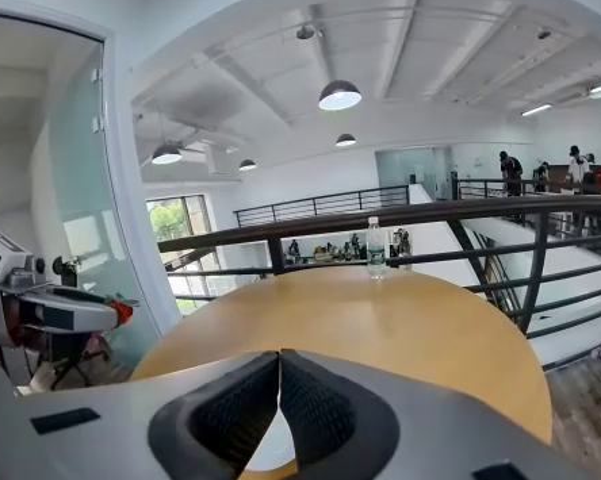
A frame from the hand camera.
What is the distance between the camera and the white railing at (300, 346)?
Not in view.
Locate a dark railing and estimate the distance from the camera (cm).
(460, 211), 75.1 centimeters
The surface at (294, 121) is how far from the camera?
563.4 centimeters.
